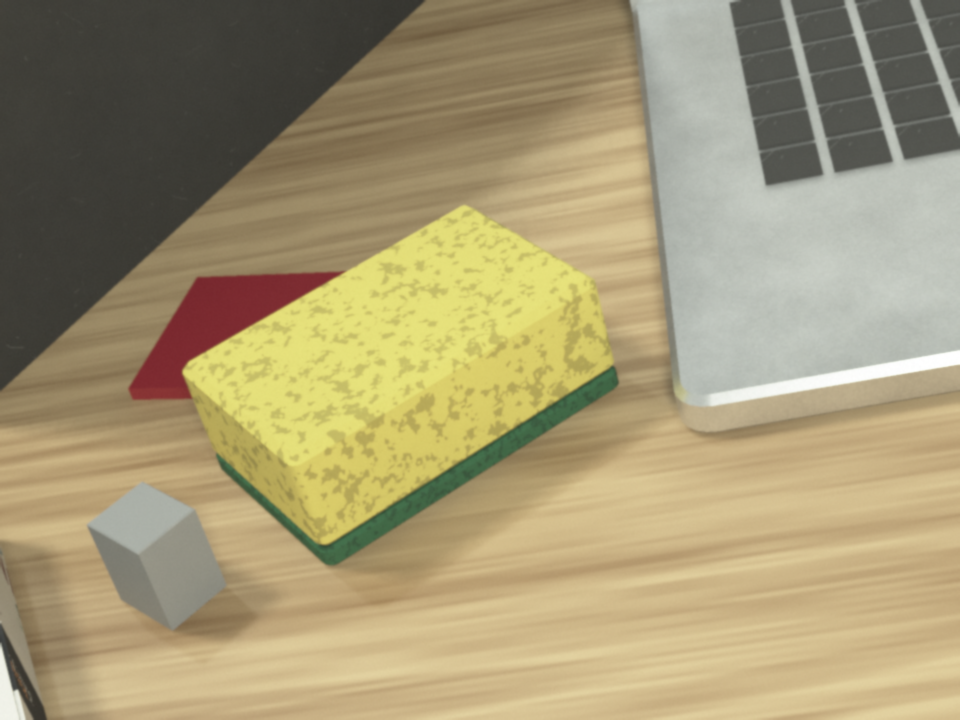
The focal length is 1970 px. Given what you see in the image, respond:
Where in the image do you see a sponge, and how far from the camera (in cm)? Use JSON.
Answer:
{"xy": [402, 380], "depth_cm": 47.0}

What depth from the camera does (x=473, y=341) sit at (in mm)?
476

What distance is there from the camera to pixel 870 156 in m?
0.542

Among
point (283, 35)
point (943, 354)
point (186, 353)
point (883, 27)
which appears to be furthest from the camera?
point (283, 35)

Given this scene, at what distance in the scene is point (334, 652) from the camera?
1.482 feet

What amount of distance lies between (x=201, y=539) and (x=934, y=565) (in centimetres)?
17.0

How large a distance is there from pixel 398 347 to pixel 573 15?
0.235 m

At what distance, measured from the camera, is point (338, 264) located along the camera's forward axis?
0.585 m

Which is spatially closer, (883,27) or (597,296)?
(597,296)

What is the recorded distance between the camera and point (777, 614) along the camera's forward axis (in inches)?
16.90

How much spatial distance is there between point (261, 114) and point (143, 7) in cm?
6.6

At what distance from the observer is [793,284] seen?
0.504m

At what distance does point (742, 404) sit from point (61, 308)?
0.722ft

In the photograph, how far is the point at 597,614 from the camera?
0.442 metres

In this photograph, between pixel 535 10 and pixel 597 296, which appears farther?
pixel 535 10

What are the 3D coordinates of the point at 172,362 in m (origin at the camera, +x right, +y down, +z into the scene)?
(-0.087, 0.001, 0.556)

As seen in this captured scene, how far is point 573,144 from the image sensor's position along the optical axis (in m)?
0.610

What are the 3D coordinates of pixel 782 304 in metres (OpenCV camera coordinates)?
(0.076, -0.014, 0.499)
